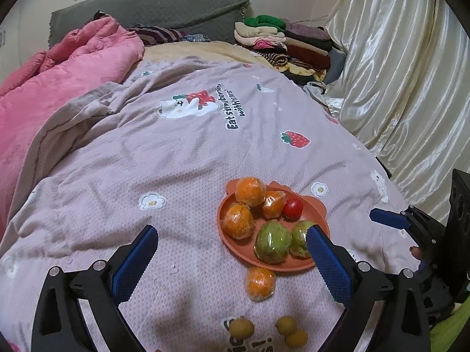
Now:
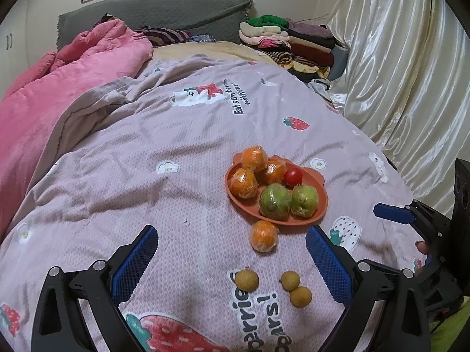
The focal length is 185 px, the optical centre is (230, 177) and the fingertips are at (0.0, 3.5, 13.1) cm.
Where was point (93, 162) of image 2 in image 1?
[71, 192]
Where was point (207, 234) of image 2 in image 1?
[198, 282]
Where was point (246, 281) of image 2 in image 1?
[241, 328]
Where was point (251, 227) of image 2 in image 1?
[247, 272]
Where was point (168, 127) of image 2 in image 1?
[153, 147]
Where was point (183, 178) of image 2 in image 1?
[169, 217]
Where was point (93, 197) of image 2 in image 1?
[73, 236]
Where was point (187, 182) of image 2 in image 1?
[174, 222]
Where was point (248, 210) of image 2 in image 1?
[244, 256]
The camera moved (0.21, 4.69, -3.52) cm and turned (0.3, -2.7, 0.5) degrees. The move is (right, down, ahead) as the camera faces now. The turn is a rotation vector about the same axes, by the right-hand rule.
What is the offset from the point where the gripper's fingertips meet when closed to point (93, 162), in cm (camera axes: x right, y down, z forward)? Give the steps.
Match in image 1: (71, 192)
Lens distortion: too large to triangulate
Estimated depth ~ 22.8 cm
Right of the camera ~ -21.3 cm
Down from the camera ~ -2.3 cm
Offset = (right, down, depth) - fingertips = (-21.3, -2.3, 22.8) - (0.0, 3.5, 13.1) = (-21.3, -5.8, 9.7) cm
Is that point where the fingertips would close? no
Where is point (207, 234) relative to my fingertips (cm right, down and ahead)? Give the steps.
Match in image 1: (198, 282)
Lens distortion: too large to triangulate
Estimated depth ~ 20.9 cm
Right of the camera ~ -2.7 cm
Down from the camera ~ 6.7 cm
Offset = (right, down, depth) - fingertips = (-2.7, 6.7, 20.9) - (0.0, 3.5, 13.1) = (-2.7, 3.2, 7.8) cm
Is that point where the fingertips would close? no
